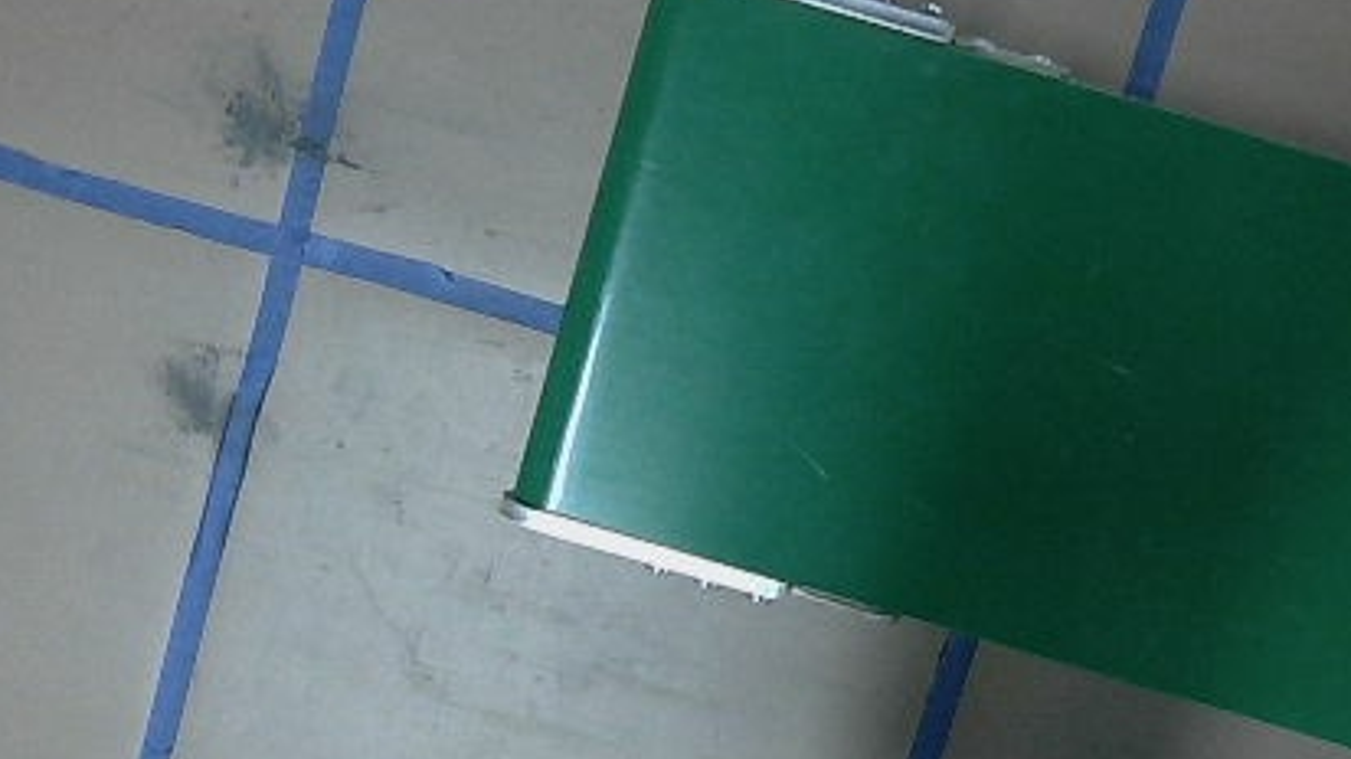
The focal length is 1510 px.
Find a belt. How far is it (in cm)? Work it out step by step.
Location: (1172, 423)
Edge pixels: (1149, 684), (1303, 153)
Size in pixels = sqrt((1303 - 1149)^2 + (684 - 153)^2) = 553 px
Real size: about 14.7 cm
Depth = focal length * real size / size in pixels = 1510 * 14.7 / 553 = 40.1 cm
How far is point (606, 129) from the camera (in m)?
0.47
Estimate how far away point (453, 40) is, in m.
0.47
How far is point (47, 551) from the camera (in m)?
0.49
